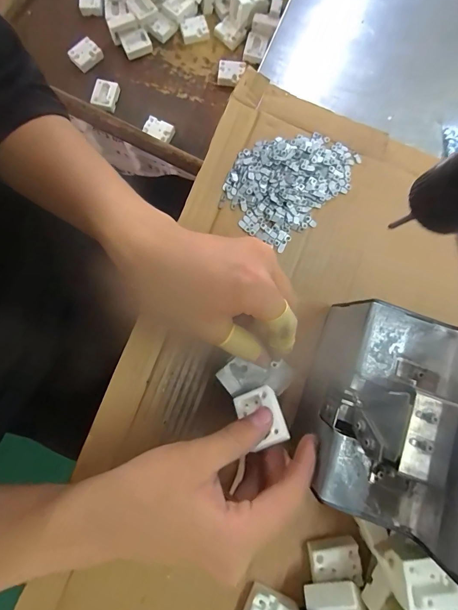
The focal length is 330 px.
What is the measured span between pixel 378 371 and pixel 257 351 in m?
0.078

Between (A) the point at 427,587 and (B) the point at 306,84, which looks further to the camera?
(B) the point at 306,84

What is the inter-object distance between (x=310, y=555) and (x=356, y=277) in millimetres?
221

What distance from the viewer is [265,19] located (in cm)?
41.1

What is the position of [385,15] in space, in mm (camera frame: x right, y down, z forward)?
(162, -301, 322)

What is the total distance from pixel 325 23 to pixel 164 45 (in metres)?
0.235

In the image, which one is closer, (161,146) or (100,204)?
(100,204)

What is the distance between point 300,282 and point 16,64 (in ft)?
0.996

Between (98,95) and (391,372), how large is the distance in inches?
18.32

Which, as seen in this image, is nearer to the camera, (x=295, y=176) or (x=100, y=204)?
(x=100, y=204)

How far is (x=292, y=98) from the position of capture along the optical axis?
0.981ft

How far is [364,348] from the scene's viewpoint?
218 mm

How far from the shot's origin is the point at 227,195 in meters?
0.289

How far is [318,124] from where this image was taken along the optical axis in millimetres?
300

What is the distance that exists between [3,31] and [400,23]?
376 mm

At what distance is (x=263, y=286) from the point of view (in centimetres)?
20.1

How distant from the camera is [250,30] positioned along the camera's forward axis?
42.5cm

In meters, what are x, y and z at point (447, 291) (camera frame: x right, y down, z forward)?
(0.193, -0.015, 0.305)

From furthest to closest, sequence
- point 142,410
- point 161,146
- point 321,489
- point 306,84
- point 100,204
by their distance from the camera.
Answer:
point 161,146 > point 306,84 > point 142,410 > point 100,204 > point 321,489

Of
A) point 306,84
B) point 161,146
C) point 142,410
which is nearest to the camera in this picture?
point 142,410

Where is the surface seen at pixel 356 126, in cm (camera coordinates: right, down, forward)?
(11.9, -16.9, 30.3)

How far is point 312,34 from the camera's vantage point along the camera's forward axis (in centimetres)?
32.0

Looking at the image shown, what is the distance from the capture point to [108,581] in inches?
11.08
